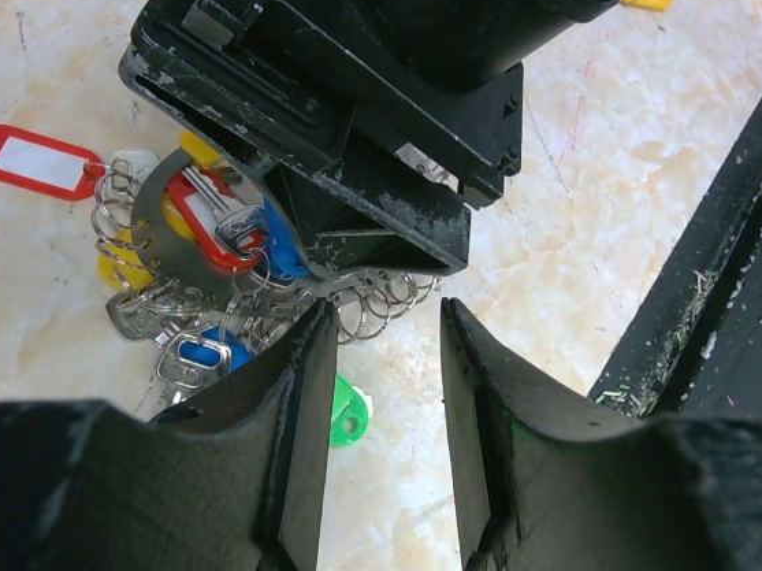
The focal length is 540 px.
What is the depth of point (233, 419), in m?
0.069
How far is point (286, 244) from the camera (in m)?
0.204
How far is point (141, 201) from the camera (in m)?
0.206
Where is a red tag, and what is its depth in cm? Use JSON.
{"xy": [0, 152], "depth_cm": 19.9}
